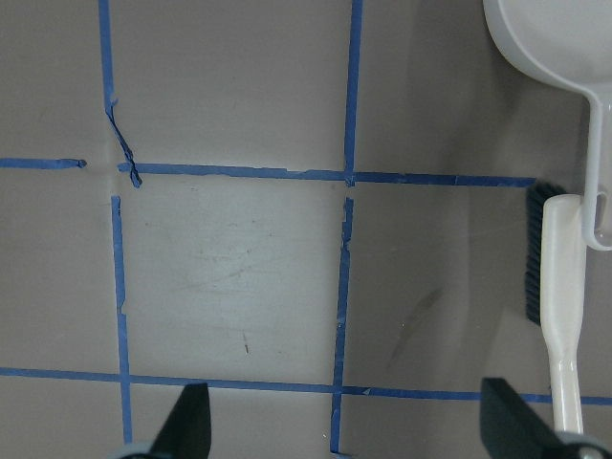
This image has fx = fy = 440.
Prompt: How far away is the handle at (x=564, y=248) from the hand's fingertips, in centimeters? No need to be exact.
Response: I'd put it at 33 cm.

